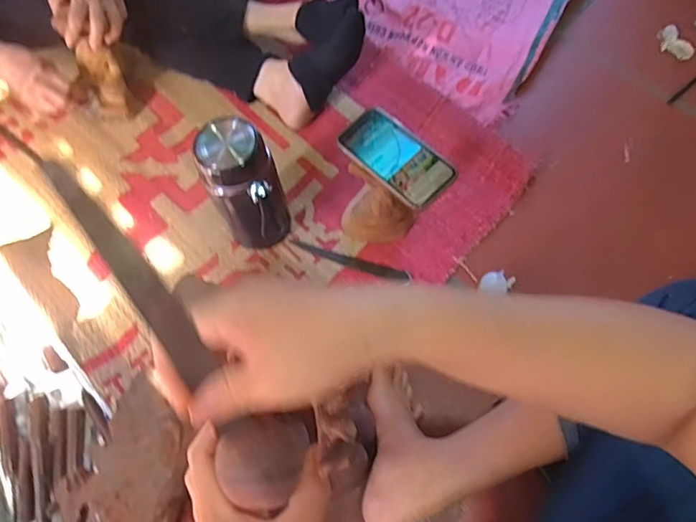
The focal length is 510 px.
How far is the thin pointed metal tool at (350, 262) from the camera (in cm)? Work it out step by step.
Opposite edges: (290, 243), (411, 279)
Real size parallel to the image plane: about 19.5 cm
Size in pixels = sqrt((411 - 290)^2 + (279 - 243)^2) = 126 px
Depth = focal length * real size / size in pixels = 510 * 19.5 / 126 = 78.9 cm
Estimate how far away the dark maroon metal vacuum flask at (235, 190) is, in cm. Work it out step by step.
Opposite edges: (212, 120), (275, 245)
Real size parallel to the image plane: about 19.4 cm
Size in pixels = sqrt((275 - 212)^2 + (245 - 120)^2) = 140 px
Depth = focal length * real size / size in pixels = 510 * 19.4 / 140 = 70.7 cm
